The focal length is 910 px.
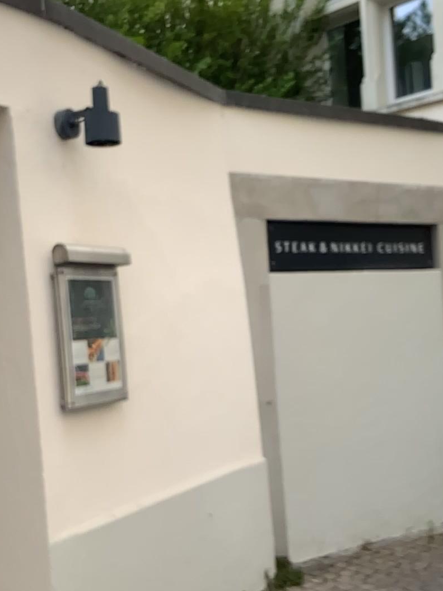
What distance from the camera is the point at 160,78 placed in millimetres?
4160

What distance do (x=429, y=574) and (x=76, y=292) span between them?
2.43 meters

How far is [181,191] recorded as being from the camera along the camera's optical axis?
4.25m

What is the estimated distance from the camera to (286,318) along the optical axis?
4989 mm

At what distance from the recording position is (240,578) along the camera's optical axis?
4313mm

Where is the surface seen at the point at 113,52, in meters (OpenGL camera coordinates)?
(-0.45, 1.01, -3.83)

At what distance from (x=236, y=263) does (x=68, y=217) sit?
1521 mm

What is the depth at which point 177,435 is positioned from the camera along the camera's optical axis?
3.93m

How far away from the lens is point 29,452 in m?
3.07

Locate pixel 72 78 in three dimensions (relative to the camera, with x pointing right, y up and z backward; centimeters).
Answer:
(-56, 82, -346)

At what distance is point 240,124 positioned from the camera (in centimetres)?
474

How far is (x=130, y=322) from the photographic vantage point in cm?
369

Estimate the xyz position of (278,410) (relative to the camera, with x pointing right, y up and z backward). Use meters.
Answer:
(0.31, -0.62, -4.90)

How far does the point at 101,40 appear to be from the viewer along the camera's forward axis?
3753mm
